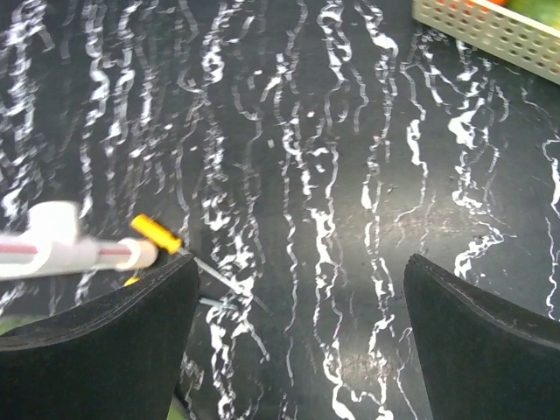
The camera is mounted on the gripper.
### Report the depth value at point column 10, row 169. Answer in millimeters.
566

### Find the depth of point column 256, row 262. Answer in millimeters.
452

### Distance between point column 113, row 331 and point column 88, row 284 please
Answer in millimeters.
477

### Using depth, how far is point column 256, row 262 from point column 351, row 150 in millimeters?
172

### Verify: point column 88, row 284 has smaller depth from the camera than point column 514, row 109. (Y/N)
N

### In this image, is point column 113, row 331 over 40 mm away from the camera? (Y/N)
Y

